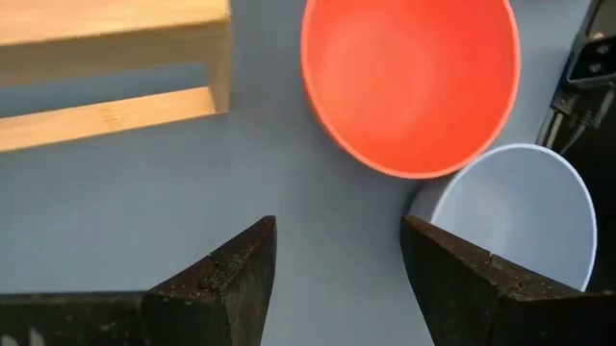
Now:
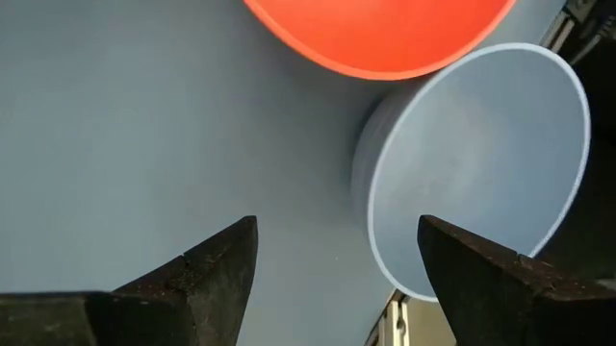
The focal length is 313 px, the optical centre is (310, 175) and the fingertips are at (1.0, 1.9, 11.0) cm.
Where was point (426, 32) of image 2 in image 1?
[447, 141]
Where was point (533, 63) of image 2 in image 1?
[531, 158]
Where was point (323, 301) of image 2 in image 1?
out of view
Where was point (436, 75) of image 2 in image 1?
[459, 172]
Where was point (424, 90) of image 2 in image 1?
[454, 182]
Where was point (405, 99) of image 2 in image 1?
[440, 190]
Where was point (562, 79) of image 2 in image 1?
[558, 167]
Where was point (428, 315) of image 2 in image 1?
out of view
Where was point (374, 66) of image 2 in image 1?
[411, 169]
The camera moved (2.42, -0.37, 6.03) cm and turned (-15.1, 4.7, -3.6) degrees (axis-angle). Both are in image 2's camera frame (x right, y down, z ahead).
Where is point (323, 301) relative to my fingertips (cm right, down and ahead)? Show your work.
In image 1: out of view, so can't triangulate
Depth by eye: about 25.5 cm
Right of the camera = (x - centre x) * depth / focal length = (323 - 310) * 25.5 / 313 = 1.1 cm
Down from the camera = (y - centre y) * depth / focal length = (301 - 175) * 25.5 / 313 = 10.3 cm
Offset = (right, down, depth) - fingertips = (1.1, 10.3, 25.5) - (1.0, 1.9, 11.0) = (0.1, 8.4, 14.5) cm
Between the fingers? no
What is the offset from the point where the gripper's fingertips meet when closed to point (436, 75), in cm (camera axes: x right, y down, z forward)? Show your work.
In image 1: (459, 172)
Lens distortion: small
Without the rotation = (459, 172) rotated by (15.1, -4.7, 3.6) degrees = (435, 98)
Parallax in y = 98 - 75 = 23 px
Pixels from centre = 98 - 175 = -77 px
Depth = (focal length * move down - pixels from centre * move ahead) / parallax = (313 * (-0.37) - (-77) * 6.03) / 23 = (-115.81 - (-464.31)) / 23 = 348.5 / 23 = 15.2 cm
Right of the camera = (x - centre x) * depth / focal length = (436 - 310) * 15.2 / 313 = 6.1 cm
Down from the camera = (y - centre y) * depth / focal length = (75 - 175) * 15.2 / 313 = -4.9 cm
Offset = (right, down, depth) - fingertips = (6.1, -4.9, 15.2) - (1.0, 1.9, 11.0) = (5.1, -6.8, 4.2) cm
Between the fingers? no
